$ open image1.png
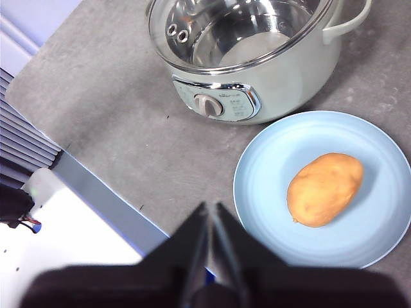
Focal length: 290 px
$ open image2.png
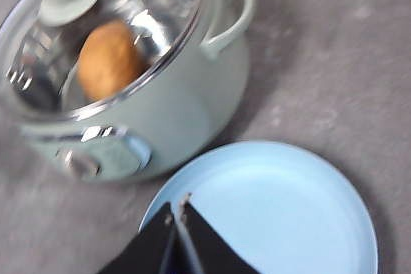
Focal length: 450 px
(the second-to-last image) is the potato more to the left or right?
right
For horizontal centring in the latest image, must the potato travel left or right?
right
